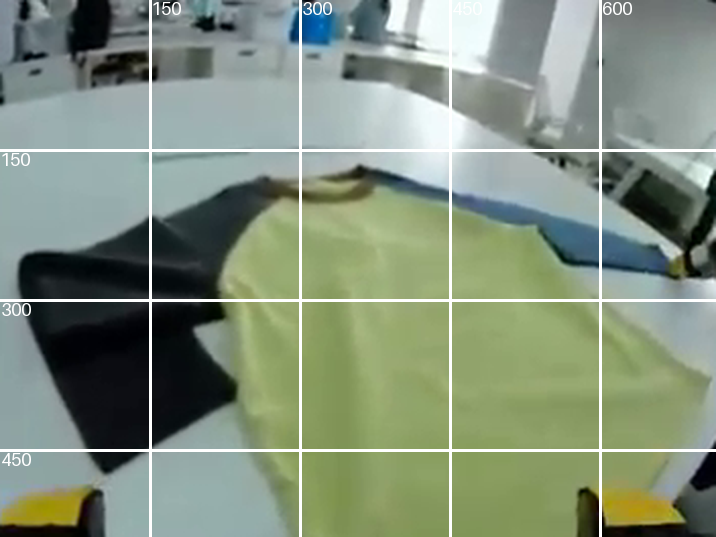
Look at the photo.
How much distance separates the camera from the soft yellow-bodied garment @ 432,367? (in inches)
10.5in

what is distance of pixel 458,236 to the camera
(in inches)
16.5in

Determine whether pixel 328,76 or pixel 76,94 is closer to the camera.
pixel 76,94

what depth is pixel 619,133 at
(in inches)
88.8in

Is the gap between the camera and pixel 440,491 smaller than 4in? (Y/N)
N

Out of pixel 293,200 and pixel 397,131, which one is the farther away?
pixel 397,131

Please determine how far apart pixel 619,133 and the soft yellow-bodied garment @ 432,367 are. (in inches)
106.8in

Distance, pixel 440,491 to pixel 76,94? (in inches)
42.4in

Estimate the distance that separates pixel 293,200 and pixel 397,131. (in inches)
15.2in

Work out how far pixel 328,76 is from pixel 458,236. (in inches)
91.6in

